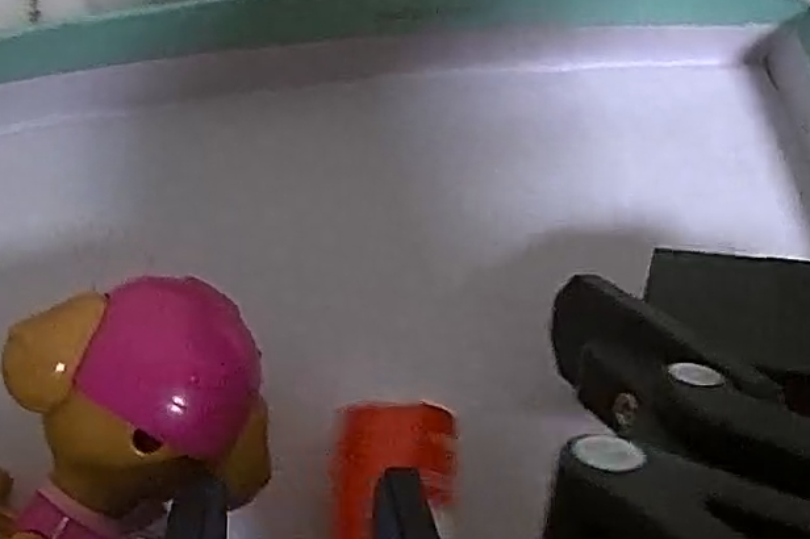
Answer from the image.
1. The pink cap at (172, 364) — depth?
12.3 cm
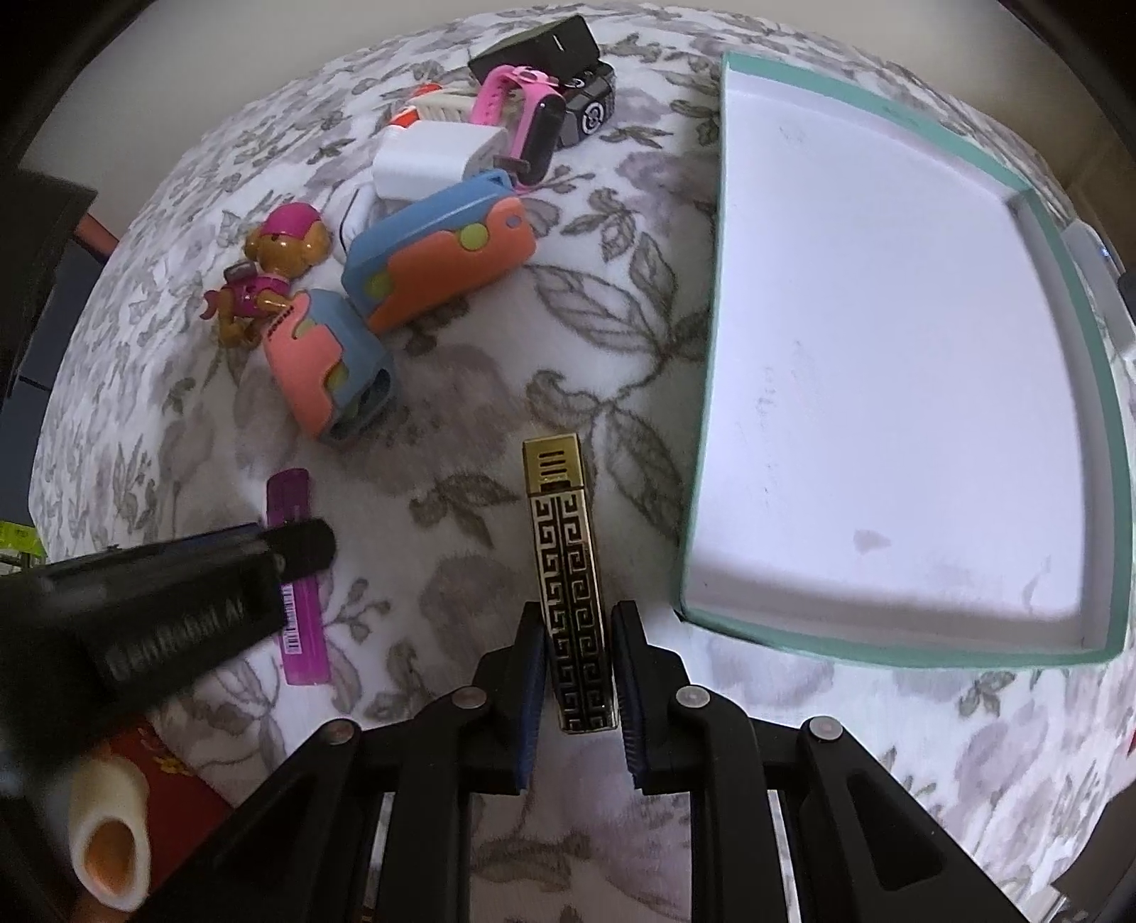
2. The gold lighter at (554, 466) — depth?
11.2 cm
